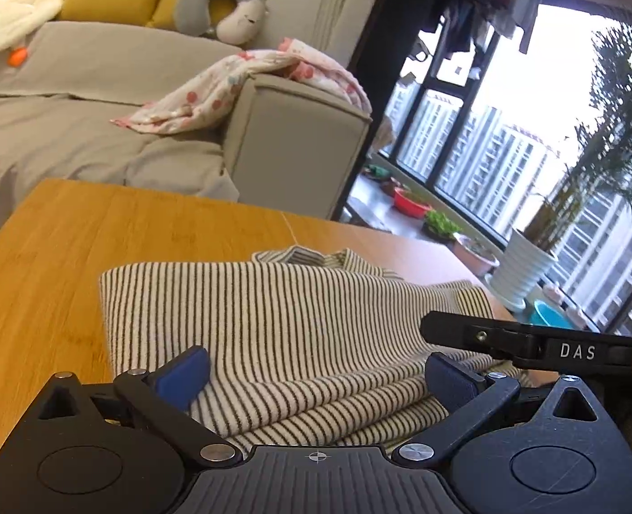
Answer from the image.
(1) At what distance from the camera does pixel [570, 130] appear? Use m.
Solution: 1.64 m
(2) I need to know if pixel [92, 477] is closer than 0.11 m to the camera. Yes or no?
Solution: Yes
(3) Camera distance of pixel [425, 231]? Use m.
Solution: 2.34 m
(4) Depth reading at pixel [558, 269]? Use m.
Solution: 1.77 m
(5) Could you estimate how far pixel [556, 256] is from the camera? Use m.
Solution: 1.65 m
